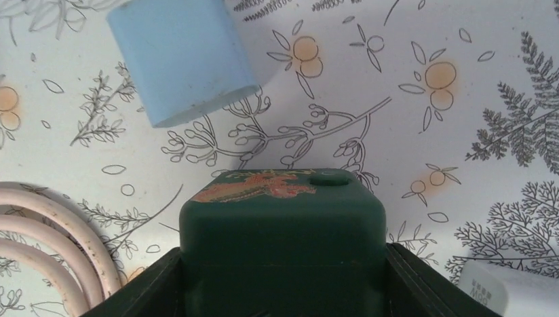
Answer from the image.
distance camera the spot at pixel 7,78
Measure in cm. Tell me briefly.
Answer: Its depth is about 13.2 centimeters.
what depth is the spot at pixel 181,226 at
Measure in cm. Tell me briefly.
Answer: I'd estimate 8.0 centimeters.
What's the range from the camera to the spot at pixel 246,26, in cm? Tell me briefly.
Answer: Its depth is about 12.3 centimeters.
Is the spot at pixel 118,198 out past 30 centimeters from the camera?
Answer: No
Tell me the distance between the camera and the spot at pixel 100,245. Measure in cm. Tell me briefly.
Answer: Roughly 13.7 centimeters.
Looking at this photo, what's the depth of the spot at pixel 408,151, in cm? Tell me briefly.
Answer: The spot at pixel 408,151 sits about 12.5 centimeters away.
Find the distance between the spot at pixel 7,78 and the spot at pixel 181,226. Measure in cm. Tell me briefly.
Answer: They're about 12.2 centimeters apart.
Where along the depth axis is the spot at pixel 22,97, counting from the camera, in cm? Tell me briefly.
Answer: It's roughly 13.2 centimeters from the lens.
